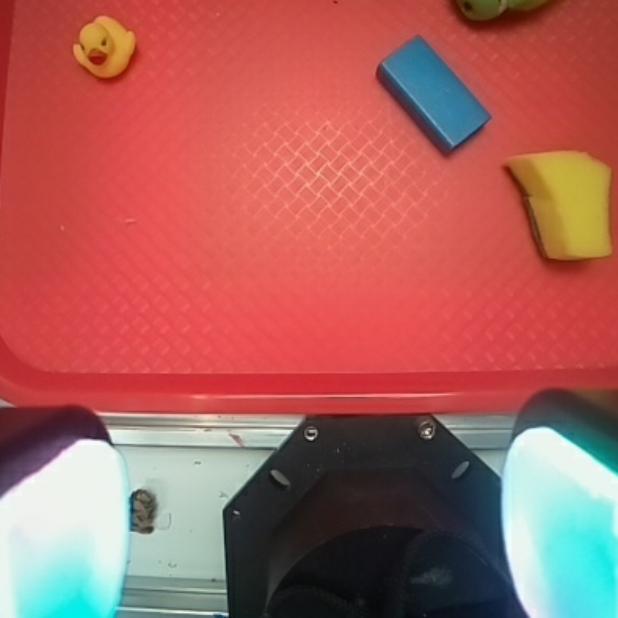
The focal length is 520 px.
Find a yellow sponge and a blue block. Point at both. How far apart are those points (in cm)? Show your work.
Yellow sponge: pixel (565, 206), depth ≈ 25.1 cm
Blue block: pixel (433, 91), depth ≈ 27.5 cm
Gap in the image plane ≈ 8.7 cm
Depth gap = 27.5 − 25.1 = 2.4 cm
Total distance = √(gap in the image plane² + depth gap²) = √(8.7² + 2.4²) = 9.0 cm
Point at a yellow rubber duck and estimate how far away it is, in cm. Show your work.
Pixel: (104, 44)
Edges: (78, 34), (130, 60)
Span in the image = √((130 − 78)² + (60 − 34)²) = 58 px
Physical span ≈ 3.0 cm
Depth = focal length × physical span / span in the image = 520 × 3.0 / 58 = 26.9 cm
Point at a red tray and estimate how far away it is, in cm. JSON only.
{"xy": [292, 341], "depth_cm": 28.4}
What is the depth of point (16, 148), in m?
0.30
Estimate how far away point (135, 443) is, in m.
0.28
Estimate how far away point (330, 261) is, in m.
0.29
